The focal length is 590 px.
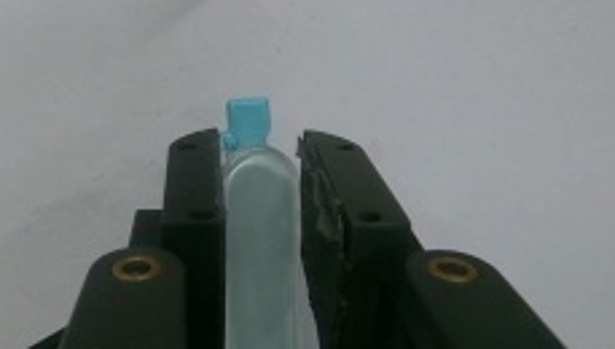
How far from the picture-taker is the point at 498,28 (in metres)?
0.161

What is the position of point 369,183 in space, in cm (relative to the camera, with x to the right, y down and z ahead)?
(0.9, 0.2, 9.5)

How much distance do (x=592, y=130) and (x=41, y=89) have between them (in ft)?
0.443

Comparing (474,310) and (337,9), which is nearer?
(474,310)

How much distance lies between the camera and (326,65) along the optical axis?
15.0 cm

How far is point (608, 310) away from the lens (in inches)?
5.37

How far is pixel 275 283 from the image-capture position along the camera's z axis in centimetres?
10.1

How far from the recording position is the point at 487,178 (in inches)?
5.67

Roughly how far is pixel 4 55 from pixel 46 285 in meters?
0.061

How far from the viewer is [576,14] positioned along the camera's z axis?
0.544 feet

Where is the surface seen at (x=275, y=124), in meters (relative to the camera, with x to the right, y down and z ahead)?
(-0.008, -0.012, 0.142)

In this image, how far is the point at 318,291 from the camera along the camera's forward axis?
95mm

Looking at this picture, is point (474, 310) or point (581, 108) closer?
point (474, 310)

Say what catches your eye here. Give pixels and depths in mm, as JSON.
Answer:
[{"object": "small translucent vial", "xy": [261, 277], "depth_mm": 100}]

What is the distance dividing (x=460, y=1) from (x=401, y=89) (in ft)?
0.107

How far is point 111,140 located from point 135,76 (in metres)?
0.018

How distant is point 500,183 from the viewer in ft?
0.473

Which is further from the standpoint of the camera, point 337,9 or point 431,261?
point 337,9
